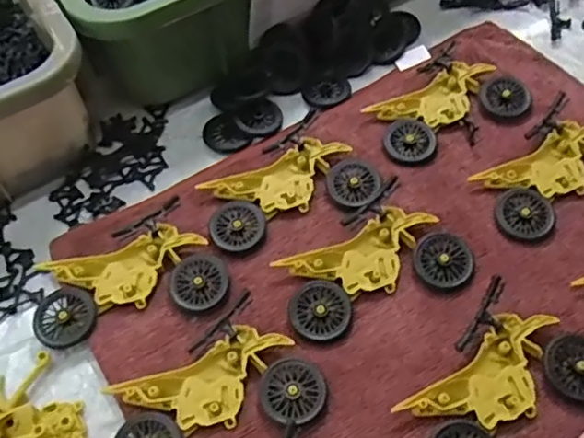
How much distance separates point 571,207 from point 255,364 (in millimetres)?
233

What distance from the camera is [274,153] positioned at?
42.7 centimetres

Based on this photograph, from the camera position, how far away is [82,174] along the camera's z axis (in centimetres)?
44.4

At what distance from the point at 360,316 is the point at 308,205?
8.7cm

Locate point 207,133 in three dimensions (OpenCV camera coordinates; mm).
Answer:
(-64, -64, 458)

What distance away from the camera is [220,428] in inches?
13.10

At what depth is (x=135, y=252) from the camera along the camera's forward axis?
0.39m

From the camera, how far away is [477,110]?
0.45 metres

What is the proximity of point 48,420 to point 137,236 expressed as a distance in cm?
12.2

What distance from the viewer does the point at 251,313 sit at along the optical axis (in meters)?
0.38

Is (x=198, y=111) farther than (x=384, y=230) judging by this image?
Yes

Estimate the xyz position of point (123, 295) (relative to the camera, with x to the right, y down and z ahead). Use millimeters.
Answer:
(-105, 48, 379)

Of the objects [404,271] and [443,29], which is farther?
[443,29]

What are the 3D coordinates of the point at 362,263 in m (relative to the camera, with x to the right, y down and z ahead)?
(0.044, 0.028, 0.381)

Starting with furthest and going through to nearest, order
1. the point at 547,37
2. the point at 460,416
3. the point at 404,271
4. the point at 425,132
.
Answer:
the point at 547,37, the point at 425,132, the point at 404,271, the point at 460,416

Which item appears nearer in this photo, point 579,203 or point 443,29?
point 579,203

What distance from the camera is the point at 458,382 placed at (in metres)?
0.34

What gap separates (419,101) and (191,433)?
0.28 metres

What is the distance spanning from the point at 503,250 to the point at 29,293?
307 mm

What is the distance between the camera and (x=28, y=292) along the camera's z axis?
1.298 ft

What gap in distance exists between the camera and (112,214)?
0.41 m

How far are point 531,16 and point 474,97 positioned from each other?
0.12m

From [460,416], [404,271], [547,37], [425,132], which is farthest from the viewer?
[547,37]
